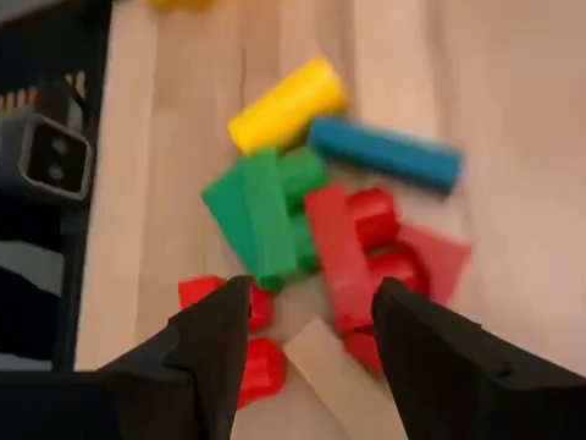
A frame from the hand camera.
Measure longest side of the yellow cylinder. [millimetres] Just the number. 61
Measure longest side of the blue bar. [millimetres] Just the number. 71
Based on this photo, what's the distance between the green brick at column 260, row 219 and the blue bar at column 386, row 154? [millimetres] Just the number. 65
